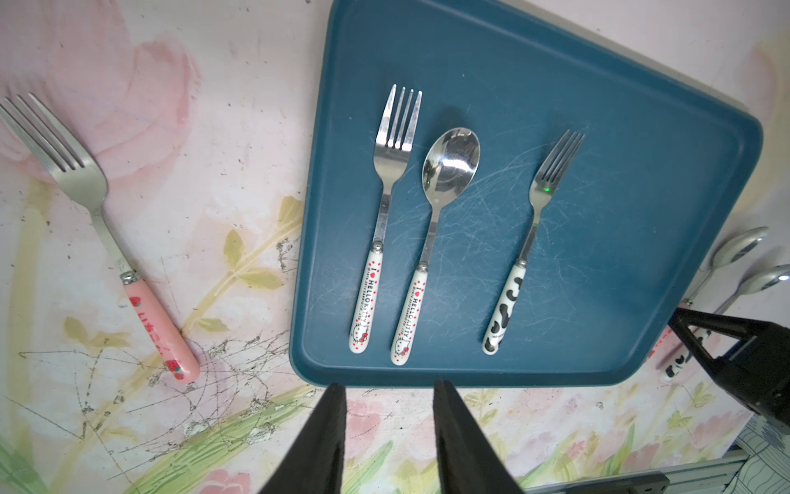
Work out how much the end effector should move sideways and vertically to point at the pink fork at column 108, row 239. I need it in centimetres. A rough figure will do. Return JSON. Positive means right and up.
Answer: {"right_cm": -17, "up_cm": 1}
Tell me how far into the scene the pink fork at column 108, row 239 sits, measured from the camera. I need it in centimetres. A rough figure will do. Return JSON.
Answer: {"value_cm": 17}
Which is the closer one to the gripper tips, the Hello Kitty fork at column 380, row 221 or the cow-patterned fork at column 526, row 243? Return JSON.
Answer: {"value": "Hello Kitty fork"}
